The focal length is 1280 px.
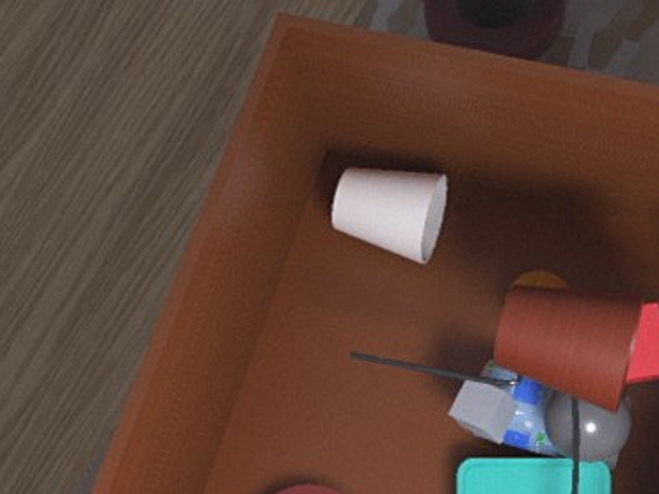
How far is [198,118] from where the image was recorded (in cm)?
219.5

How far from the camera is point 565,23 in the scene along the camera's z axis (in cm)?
126.0

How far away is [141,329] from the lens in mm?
2053

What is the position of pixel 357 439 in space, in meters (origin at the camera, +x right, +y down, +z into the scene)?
(0.025, 0.169, 1.121)

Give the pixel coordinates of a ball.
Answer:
(592, 429)

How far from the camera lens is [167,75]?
223.9 centimetres

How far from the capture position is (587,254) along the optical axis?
3.800ft

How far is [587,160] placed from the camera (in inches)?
43.02

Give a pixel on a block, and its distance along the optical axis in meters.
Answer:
(484, 409), 1.008 meters

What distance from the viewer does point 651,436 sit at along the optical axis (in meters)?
1.085

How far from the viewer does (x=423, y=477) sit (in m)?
1.100

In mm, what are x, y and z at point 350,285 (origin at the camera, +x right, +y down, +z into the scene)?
(20, 35, 1180)
